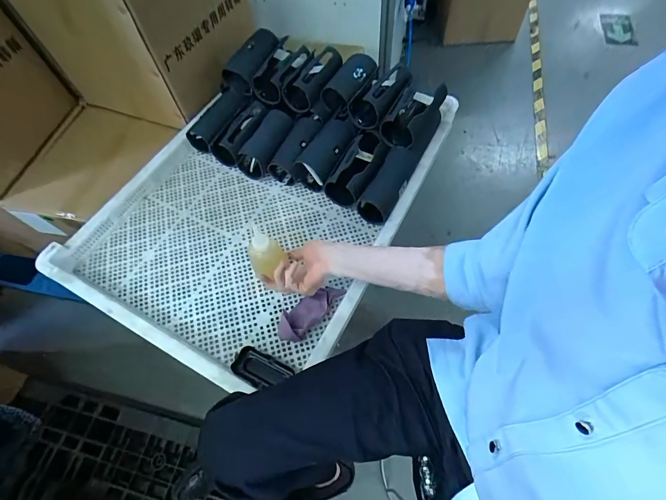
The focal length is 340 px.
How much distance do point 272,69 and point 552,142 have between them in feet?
4.03

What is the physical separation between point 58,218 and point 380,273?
808 mm

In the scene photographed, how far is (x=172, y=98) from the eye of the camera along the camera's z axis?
83.9 centimetres

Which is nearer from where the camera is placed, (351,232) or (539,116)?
(351,232)

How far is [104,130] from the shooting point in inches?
37.31

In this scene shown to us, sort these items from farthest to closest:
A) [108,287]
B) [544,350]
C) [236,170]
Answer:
[236,170] > [108,287] > [544,350]

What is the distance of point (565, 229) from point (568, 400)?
0.14 meters

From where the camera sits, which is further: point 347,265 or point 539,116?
point 539,116

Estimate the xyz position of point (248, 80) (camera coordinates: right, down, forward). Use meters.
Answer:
(-0.202, -0.406, 0.814)

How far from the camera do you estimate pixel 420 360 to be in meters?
0.52

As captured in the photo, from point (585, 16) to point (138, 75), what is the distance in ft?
7.04

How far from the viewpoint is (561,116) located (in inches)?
61.52

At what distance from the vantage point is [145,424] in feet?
2.91

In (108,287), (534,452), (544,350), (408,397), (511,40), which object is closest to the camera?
(534,452)

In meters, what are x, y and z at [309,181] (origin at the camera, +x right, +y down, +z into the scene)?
(-0.053, -0.157, 0.778)

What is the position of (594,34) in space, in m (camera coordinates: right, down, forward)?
(1.348, -1.109, 1.750)

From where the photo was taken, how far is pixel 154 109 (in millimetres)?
881

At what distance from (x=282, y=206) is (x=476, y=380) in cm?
53.2

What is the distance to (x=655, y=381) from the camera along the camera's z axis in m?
0.19

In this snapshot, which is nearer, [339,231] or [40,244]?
[339,231]

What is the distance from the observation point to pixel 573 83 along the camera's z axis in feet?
5.34

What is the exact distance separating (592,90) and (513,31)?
1.603 feet

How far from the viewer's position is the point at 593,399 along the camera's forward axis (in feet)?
0.78
